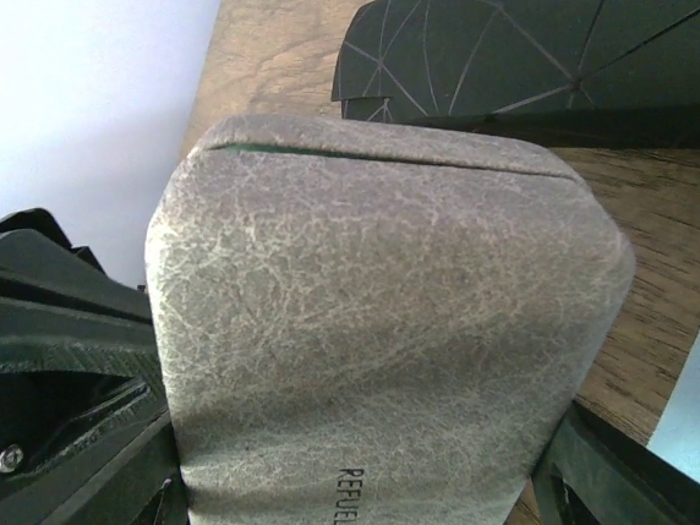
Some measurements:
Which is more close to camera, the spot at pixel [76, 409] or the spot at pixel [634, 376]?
The spot at pixel [634, 376].

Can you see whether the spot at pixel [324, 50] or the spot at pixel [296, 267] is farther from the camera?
The spot at pixel [324, 50].

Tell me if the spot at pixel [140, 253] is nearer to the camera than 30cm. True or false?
False.

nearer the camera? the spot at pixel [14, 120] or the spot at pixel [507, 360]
The spot at pixel [507, 360].

